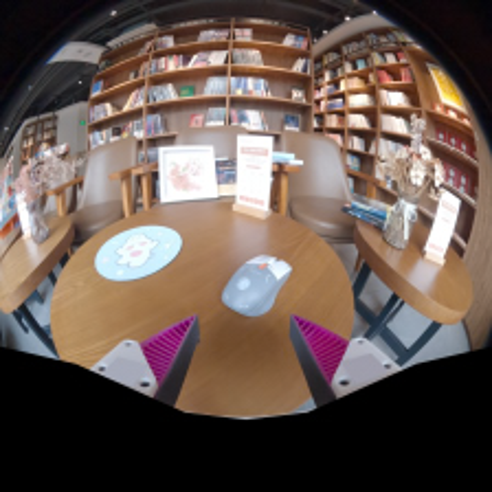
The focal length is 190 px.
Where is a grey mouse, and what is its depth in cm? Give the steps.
Pixel: (253, 288)
Opposite edges: (235, 273), (276, 295)
Apparent size = sqrt((276 - 235)**2 + (295 - 273)**2) = 47 px
Real size ~ 6.4 cm
Distance = focal length * real size / apparent size = 190 * 6.4 / 47 = 25.9 cm
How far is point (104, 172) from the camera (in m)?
0.921
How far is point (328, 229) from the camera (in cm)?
74.8
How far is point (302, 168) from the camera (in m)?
1.061
